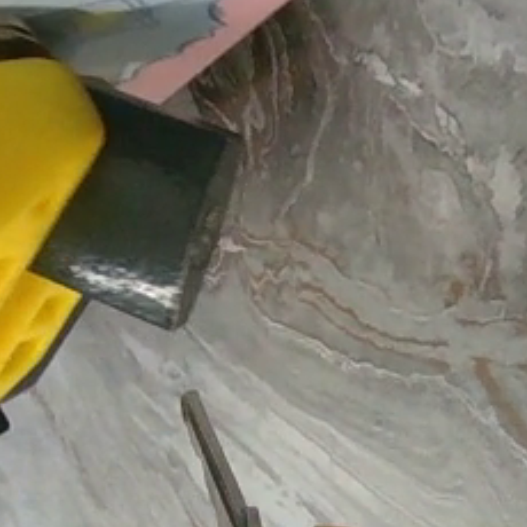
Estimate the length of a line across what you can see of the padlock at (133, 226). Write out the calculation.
Actual size ≈ 3.2 cm
Edge pixels: (110, 305), (167, 114)
Size in pixels = √((167 - 110)² + (305 - 114)²) = 199 px
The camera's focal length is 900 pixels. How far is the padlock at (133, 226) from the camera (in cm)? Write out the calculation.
Distance = focal length × actual size / size in pixels = 900 × 3.2 / 199 = 14.5 cm
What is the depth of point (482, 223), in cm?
12.7
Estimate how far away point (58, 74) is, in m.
0.132
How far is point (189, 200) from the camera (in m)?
0.134
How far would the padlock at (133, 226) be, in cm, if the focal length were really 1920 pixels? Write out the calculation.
Distance = focal length × actual size / size in pixels = 1920 × 3.2 / 199 = 30.9 cm
